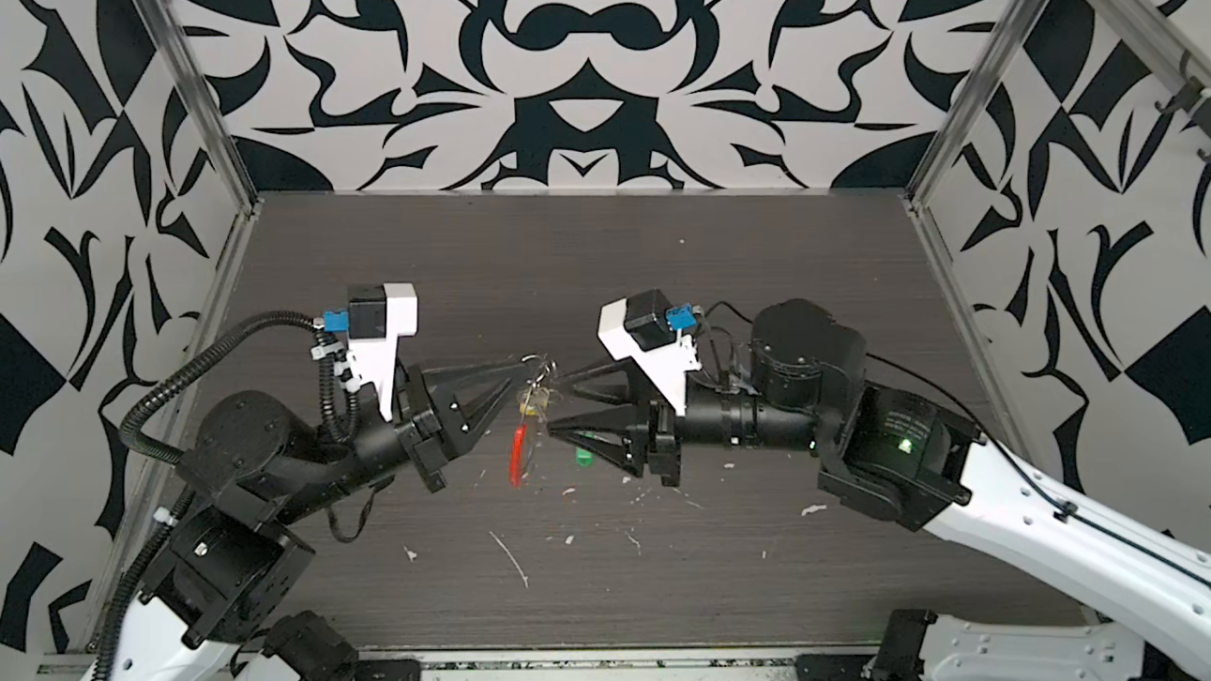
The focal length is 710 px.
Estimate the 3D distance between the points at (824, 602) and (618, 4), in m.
0.809
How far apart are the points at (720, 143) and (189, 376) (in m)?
0.990
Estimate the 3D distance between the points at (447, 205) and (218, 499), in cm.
86.1
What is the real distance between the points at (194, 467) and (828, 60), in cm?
101.0
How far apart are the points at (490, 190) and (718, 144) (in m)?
0.406
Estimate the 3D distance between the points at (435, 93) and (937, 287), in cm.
85.5
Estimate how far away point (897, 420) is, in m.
0.478
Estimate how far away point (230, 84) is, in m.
1.103
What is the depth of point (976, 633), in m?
0.610
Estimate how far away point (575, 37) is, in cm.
105.1
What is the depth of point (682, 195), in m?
1.265
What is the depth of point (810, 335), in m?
0.456
